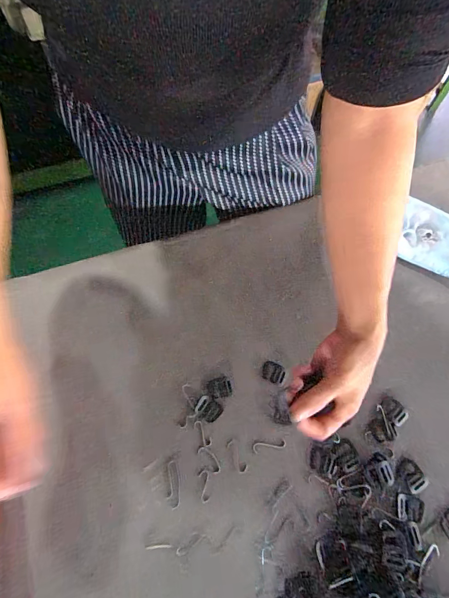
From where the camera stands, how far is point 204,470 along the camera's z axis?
369 millimetres

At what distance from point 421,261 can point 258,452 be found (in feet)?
1.173

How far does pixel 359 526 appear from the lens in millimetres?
346

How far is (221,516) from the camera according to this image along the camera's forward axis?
0.350m

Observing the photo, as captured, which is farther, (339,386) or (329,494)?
(329,494)

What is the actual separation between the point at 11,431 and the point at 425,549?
419mm

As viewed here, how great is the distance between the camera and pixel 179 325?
448mm

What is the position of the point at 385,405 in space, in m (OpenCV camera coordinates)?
(0.201, 0.133, 0.400)

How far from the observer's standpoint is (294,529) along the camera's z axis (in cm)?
34.8

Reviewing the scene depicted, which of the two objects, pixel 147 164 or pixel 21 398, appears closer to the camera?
pixel 21 398

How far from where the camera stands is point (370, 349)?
12.00 inches

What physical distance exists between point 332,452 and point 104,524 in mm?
267

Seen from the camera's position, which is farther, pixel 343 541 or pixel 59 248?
pixel 59 248

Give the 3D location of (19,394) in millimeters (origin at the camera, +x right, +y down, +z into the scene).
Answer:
(-150, 70, 234)

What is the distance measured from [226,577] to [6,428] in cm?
27.0

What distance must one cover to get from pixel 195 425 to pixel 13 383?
215mm

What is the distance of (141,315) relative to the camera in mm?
452

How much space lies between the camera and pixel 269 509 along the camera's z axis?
1.169 feet

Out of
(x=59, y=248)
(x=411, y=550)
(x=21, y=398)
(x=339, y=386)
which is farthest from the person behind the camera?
(x=59, y=248)

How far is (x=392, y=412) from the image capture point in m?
0.399

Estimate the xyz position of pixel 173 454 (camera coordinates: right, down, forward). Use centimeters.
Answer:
(-6.0, 18.2, 37.5)

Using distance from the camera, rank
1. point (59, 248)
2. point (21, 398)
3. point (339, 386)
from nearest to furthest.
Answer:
point (21, 398) → point (339, 386) → point (59, 248)

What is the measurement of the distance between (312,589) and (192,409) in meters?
0.214
